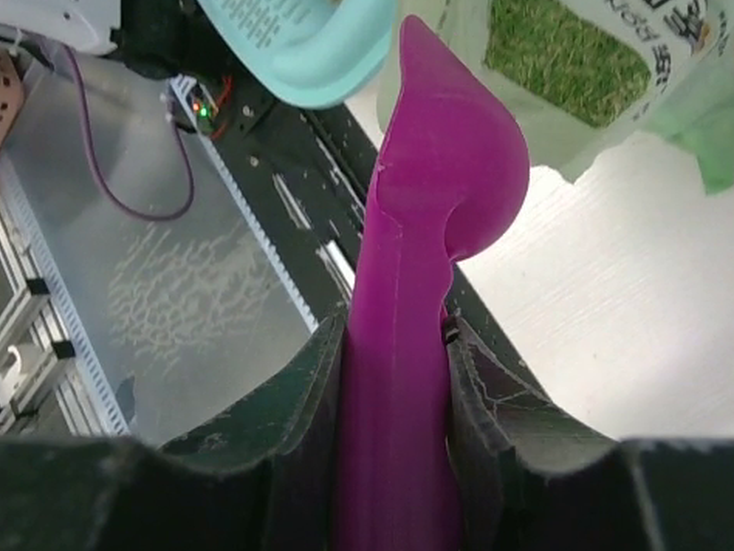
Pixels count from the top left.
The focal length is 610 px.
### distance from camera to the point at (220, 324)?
approx. 0.695 m

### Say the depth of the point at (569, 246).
approx. 0.468 m

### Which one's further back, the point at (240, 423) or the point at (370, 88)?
the point at (370, 88)

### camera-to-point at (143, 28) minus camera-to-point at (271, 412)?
approx. 0.455 m

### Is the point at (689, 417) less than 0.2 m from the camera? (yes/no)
no

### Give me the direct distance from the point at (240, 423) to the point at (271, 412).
approx. 0.005 m

